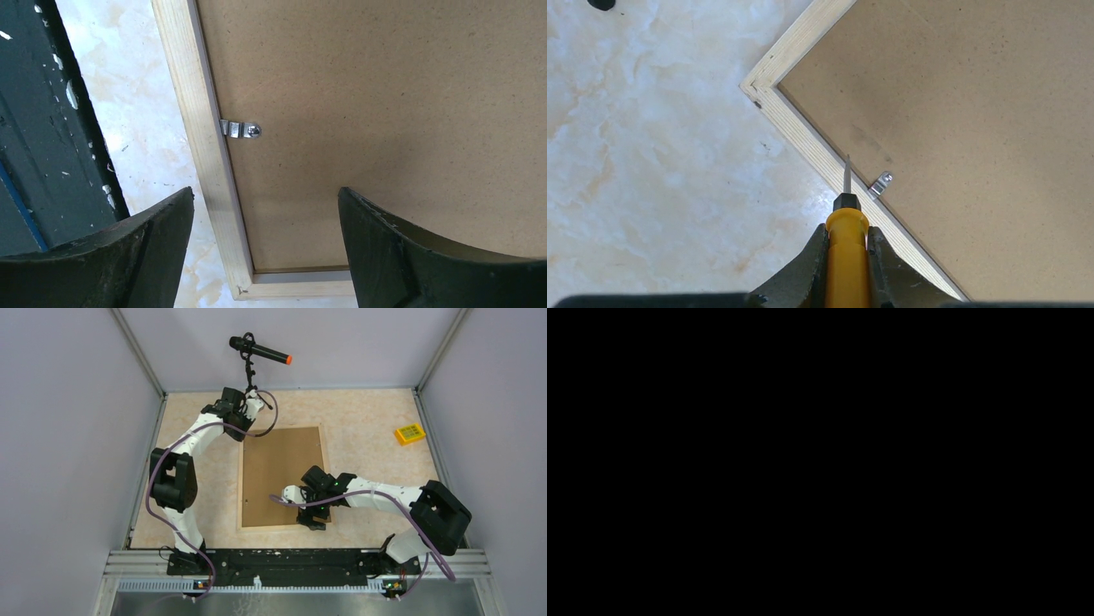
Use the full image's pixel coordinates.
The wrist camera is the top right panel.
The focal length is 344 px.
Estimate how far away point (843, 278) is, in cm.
10.6
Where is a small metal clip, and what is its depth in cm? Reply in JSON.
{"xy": [880, 184], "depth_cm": 22.8}
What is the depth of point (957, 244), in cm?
23.6
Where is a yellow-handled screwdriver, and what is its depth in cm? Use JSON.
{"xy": [848, 293], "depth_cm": 10.0}
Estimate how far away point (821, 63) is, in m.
0.209
